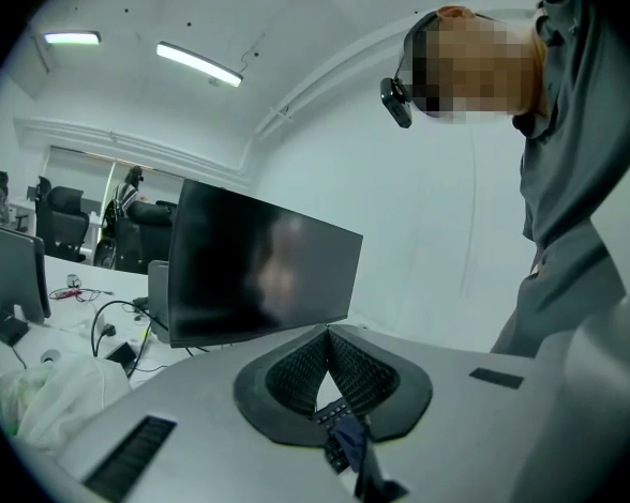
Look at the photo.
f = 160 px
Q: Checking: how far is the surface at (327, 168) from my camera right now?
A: About 57.9 inches
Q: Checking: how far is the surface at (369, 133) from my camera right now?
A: About 45.1 inches
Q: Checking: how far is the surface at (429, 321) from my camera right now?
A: About 26.8 inches
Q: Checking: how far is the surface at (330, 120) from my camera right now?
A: About 62.2 inches
